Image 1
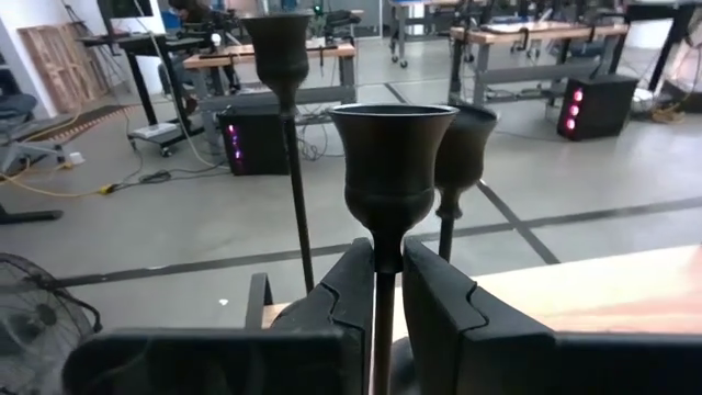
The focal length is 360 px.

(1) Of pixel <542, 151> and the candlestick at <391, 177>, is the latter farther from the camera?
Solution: No.
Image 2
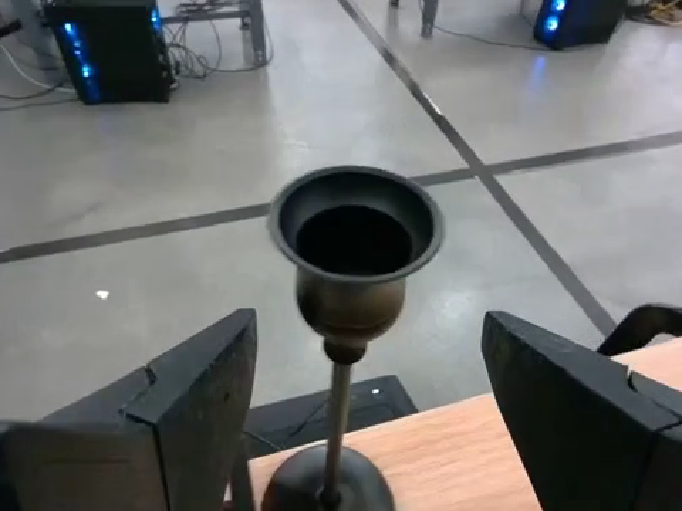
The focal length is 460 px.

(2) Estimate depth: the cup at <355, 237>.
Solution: Around 0.3 feet.
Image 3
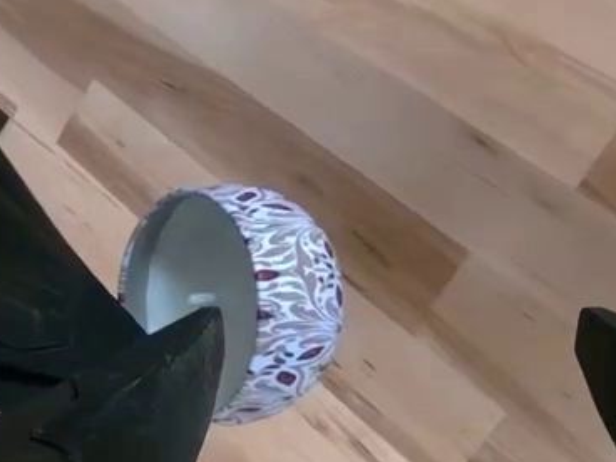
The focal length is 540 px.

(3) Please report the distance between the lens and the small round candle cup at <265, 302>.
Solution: Around 0.4 feet.
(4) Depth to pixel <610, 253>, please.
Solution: Around 0.7 feet.
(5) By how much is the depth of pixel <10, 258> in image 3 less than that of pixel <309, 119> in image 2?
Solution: 7.2 feet.
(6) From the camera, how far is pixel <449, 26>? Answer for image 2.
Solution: Around 10.3 feet.
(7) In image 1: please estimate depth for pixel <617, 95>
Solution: Around 9.2 feet.
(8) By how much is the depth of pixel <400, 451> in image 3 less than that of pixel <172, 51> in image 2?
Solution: 7.4 feet.
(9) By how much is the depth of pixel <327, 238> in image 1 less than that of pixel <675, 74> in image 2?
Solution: 2.5 feet.
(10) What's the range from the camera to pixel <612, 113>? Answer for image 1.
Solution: Around 9.4 feet.
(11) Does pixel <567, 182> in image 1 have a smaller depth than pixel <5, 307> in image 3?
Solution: No.
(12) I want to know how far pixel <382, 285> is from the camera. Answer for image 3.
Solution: Around 0.8 feet.
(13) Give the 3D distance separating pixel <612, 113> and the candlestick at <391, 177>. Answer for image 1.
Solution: Around 11.7 feet.
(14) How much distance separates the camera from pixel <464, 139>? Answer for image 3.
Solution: Around 0.7 feet.
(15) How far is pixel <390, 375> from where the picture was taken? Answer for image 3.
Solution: Around 0.8 feet.
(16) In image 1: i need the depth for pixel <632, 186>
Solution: Around 7.6 feet.
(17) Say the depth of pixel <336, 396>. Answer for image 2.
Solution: Around 0.4 feet.
